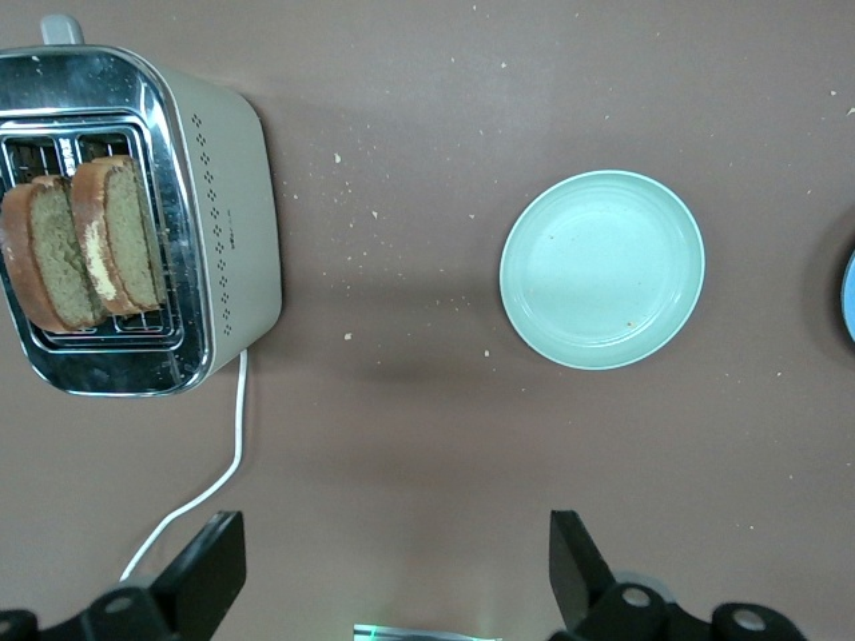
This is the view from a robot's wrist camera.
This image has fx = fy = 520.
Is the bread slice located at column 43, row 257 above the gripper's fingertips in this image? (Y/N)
Y
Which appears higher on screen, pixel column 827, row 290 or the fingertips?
pixel column 827, row 290
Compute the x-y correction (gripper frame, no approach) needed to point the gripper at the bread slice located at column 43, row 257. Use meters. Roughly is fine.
0.24 meters left, 0.09 meters up
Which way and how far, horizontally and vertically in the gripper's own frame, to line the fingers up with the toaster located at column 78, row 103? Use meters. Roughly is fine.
0.22 meters left, 0.19 meters up
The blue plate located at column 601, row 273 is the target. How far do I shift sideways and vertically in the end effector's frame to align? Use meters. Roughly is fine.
0.18 meters right, 0.08 meters up
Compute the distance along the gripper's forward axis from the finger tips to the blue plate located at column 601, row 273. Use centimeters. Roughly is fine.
around 37 centimeters
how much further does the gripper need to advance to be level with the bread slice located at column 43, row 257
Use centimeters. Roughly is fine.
around 17 centimeters
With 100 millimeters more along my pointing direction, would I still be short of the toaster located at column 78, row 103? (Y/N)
Y
